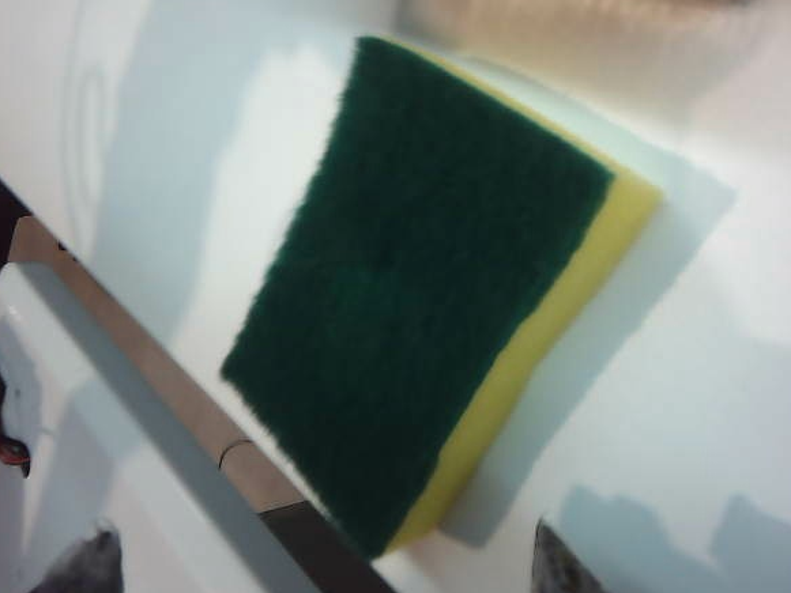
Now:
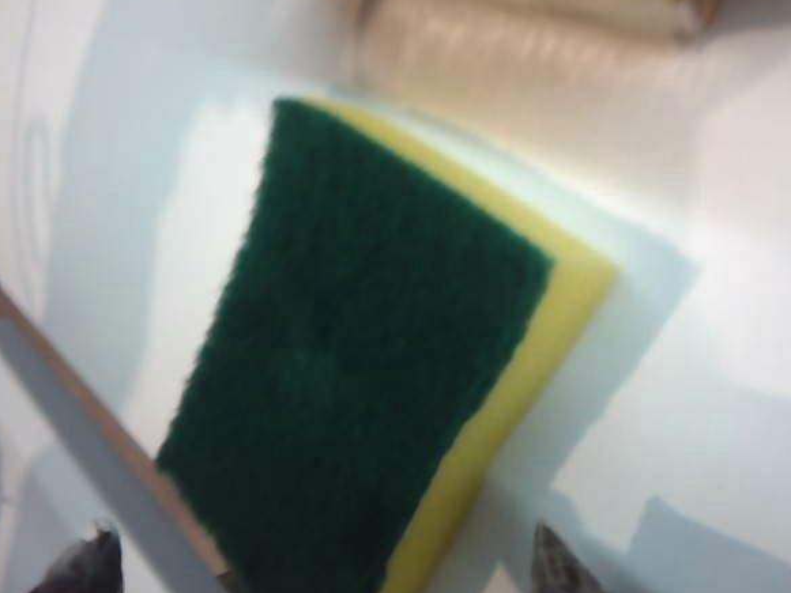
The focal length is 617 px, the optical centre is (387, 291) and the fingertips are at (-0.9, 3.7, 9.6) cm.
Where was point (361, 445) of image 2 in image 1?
[422, 347]
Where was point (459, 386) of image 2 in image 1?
[520, 288]
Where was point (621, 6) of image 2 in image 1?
out of view
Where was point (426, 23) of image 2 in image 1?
out of view
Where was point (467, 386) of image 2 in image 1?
[528, 286]
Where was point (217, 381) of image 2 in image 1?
[283, 297]
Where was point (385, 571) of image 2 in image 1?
[434, 466]
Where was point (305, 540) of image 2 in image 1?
[363, 434]
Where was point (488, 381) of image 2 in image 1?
[547, 282]
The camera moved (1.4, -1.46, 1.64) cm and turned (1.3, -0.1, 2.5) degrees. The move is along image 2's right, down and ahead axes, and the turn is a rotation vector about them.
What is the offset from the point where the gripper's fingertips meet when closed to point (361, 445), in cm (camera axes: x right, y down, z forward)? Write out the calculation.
Same point in image 1: (422, 347)
Lens distortion: small
Corrected for the turn = (422, 347) rotated by (-1.3, 0.1, -2.5) degrees = (426, 360)
Parallax in y = 360 - 445 = -85 px
Pixels from centre = 360 - 291 = 69 px
Depth = (focal length × move down - pixels from centre × move ahead) / parallax = (617 × (-1.46) - 69 × 1.64) / (-85) = (-900.82 - 113.16) / (-85) = -1013.98 / (-85) = 11.9 cm
Right of the camera = (x - centre x) × depth / focal length = (361 - 387) × 11.9 / 617 = -0.5 cm
Down from the camera = (y - centre y) × depth / focal length = (445 - 291) × 11.9 / 617 = 3.0 cm
From the fingertips = (right, down, depth) - fingertips = (-0.5, 3.0, 11.9) - (-0.9, 3.7, 9.6) = (0.4, -0.7, 2.3) cm
Between the fingers? no
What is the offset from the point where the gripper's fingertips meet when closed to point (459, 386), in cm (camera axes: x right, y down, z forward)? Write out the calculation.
Same point in image 1: (520, 288)
Lens distortion: small
Corrected for the turn = (520, 288) rotated by (-1.3, 0.1, -2.5) degrees = (521, 296)
Parallax in y = 296 - 386 = -90 px
Pixels from centre = 296 - 291 = 5 px
Depth = (focal length × move down - pixels from centre × move ahead) / parallax = (617 × (-1.46) - 5 × 1.64) / (-90) = (-900.82 - 8.2) / (-90) = -909.02 / (-90) = 10.1 cm
Right of the camera = (x - centre x) × depth / focal length = (459 - 387) × 10.1 / 617 = 1.2 cm
Down from the camera = (y - centre y) × depth / focal length = (386 - 291) × 10.1 / 617 = 1.6 cm
From the fingertips = (right, down, depth) - fingertips = (1.2, 1.6, 10.1) - (-0.9, 3.7, 9.6) = (2.1, -2.1, 0.5) cm
Between the fingers? no
